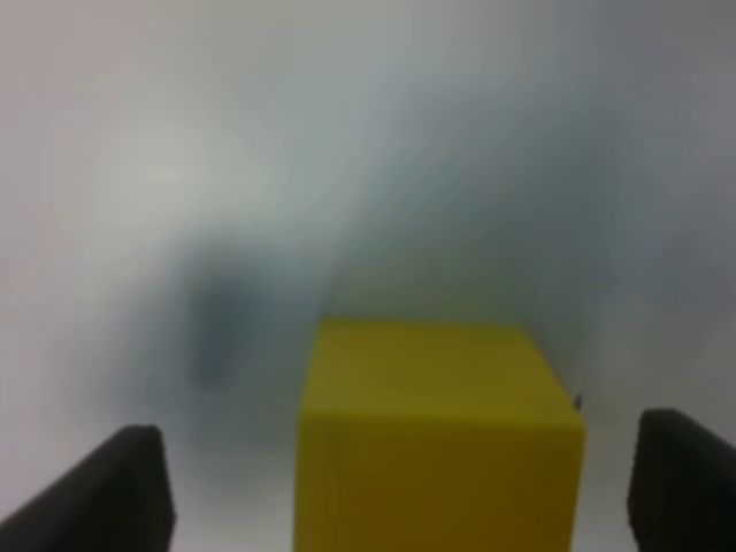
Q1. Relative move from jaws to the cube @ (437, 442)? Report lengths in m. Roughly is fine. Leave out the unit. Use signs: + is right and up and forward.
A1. (+0.00, +0.02, -0.02)

